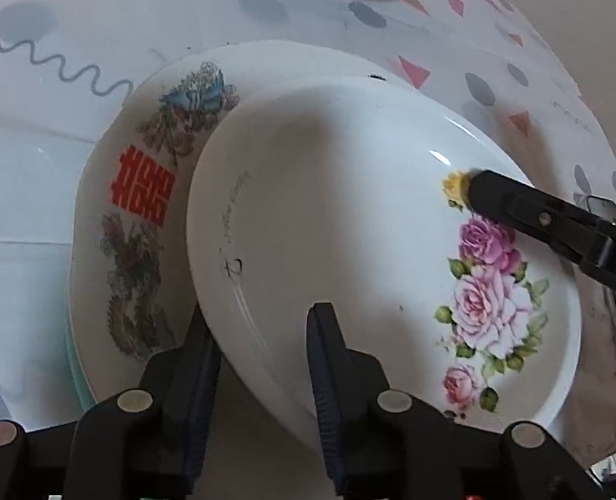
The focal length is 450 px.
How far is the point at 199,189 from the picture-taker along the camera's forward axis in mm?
121

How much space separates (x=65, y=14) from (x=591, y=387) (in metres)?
0.38

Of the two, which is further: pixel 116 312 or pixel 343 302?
pixel 343 302

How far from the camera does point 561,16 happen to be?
0.55 meters

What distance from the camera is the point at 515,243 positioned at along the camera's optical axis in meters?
0.18

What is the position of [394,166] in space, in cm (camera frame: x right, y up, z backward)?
(3.6, 3.4, -18.1)

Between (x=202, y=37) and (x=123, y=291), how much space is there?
15.1 centimetres

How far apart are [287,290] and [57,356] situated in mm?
79

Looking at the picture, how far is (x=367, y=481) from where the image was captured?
70mm

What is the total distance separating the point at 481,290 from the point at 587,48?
746 millimetres

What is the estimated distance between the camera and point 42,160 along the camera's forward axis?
143 millimetres

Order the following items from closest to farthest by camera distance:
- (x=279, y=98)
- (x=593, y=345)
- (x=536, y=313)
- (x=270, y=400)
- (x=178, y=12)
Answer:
(x=270, y=400), (x=279, y=98), (x=536, y=313), (x=178, y=12), (x=593, y=345)

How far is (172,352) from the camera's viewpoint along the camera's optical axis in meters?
0.10

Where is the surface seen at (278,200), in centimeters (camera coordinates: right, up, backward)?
(-1.0, 1.7, -15.0)

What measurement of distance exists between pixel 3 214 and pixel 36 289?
3.0 centimetres

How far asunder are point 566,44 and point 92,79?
0.77m

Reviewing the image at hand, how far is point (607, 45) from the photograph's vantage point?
64.0 centimetres

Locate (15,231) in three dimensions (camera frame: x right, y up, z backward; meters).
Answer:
(-0.100, 0.004, -0.130)

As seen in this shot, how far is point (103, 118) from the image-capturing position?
0.16 m

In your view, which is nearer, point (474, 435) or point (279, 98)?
point (474, 435)

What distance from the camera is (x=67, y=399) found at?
0.397 feet

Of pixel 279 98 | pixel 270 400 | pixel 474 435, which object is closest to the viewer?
pixel 474 435

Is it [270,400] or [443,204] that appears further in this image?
[443,204]
